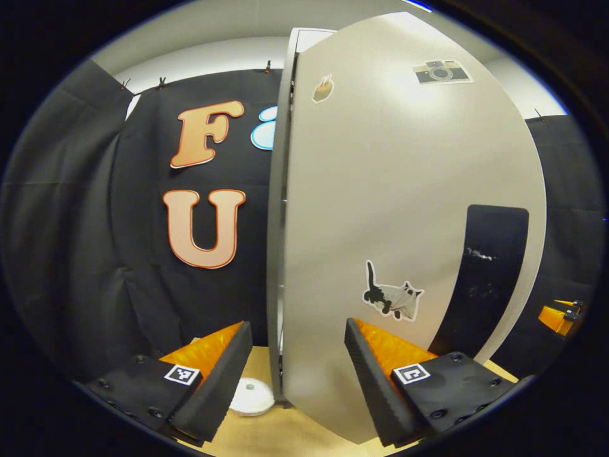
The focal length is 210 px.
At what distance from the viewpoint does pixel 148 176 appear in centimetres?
60.1

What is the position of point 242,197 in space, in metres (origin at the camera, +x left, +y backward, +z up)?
(0.209, -0.649, 0.120)

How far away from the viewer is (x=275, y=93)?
2.119ft

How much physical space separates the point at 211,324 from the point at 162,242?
16.78 inches

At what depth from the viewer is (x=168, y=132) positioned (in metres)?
0.599

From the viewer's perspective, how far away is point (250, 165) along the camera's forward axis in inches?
25.48

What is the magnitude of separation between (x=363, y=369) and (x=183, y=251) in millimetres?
735

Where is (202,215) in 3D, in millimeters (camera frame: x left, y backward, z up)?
(358, -645, 53)

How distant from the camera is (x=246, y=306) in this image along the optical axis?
693 millimetres

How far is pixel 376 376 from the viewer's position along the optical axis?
2.56 inches

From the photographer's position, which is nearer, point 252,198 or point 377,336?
point 377,336

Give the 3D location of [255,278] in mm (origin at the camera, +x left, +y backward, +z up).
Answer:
(172, -683, -203)

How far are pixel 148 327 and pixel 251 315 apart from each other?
1.808 feet

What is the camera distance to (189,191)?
2.068 ft

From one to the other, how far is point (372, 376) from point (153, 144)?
958 mm

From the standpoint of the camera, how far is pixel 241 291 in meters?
0.684

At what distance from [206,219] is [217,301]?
35.9 cm

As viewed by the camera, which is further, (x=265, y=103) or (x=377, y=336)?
(x=265, y=103)

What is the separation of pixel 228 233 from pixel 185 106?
25.93 inches

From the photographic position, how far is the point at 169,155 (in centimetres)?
61.0

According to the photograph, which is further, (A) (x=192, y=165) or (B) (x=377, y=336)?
(A) (x=192, y=165)
